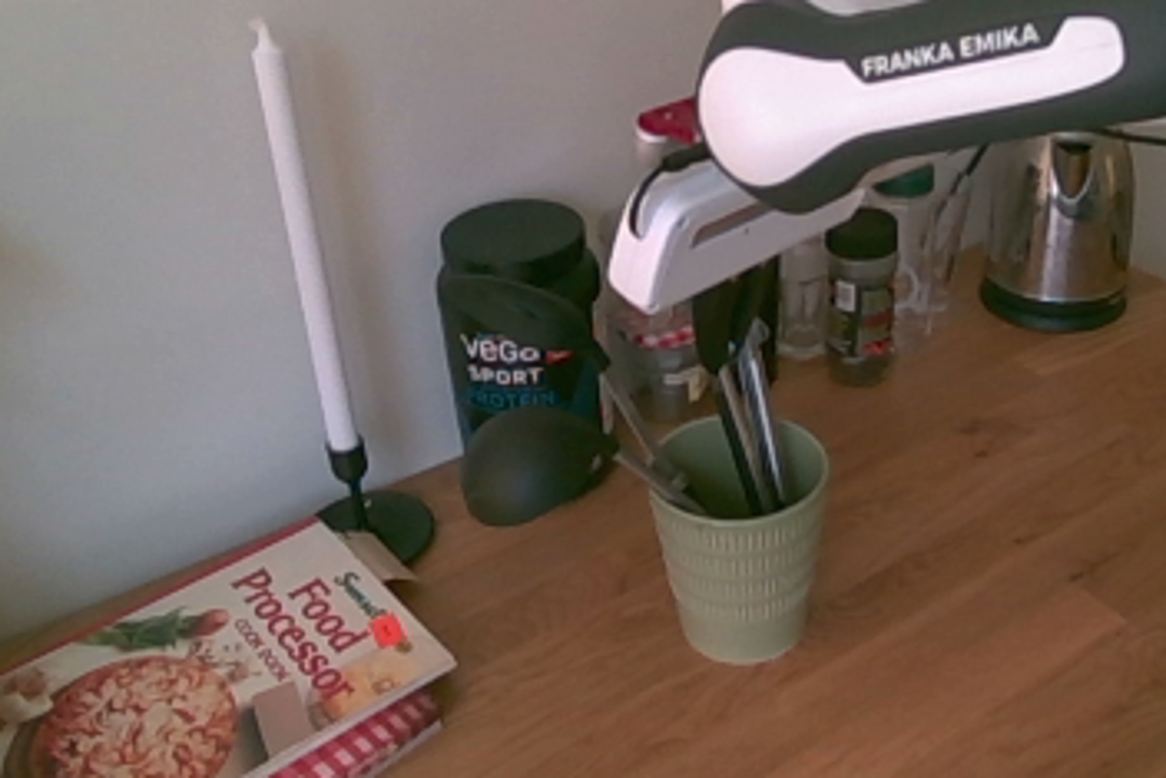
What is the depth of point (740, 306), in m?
0.843
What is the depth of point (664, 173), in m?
0.712
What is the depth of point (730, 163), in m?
0.608
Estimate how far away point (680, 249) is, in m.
0.740
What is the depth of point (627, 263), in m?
0.746
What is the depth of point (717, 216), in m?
0.753
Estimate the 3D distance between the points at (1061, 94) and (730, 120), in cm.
15.9
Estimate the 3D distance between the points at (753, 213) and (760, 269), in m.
0.063
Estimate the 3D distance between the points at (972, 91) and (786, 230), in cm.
30.1
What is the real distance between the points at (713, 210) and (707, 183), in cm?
1.6
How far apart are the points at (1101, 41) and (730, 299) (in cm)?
38.2
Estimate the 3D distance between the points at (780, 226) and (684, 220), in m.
0.099
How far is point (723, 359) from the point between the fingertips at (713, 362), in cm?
1.9
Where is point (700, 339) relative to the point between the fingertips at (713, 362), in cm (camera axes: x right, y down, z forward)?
-0.8, -1.6, -1.9
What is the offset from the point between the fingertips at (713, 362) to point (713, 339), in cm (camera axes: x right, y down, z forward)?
0.1, -1.6, -3.1
